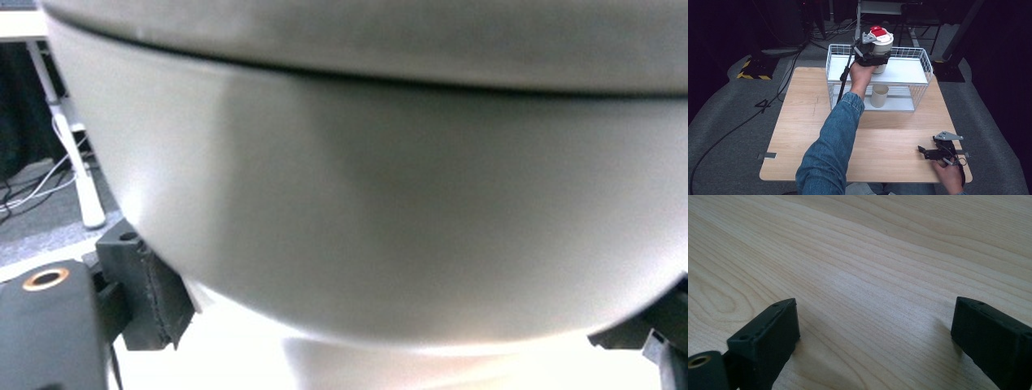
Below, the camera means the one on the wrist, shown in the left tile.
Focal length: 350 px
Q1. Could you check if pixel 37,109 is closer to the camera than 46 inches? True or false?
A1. false

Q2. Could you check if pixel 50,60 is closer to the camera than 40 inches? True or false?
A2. false

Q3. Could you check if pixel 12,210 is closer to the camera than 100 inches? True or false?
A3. true

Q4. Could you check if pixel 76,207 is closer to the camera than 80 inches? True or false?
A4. true

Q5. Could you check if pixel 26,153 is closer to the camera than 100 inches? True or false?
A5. true

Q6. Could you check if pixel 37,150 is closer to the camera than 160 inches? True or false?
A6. true

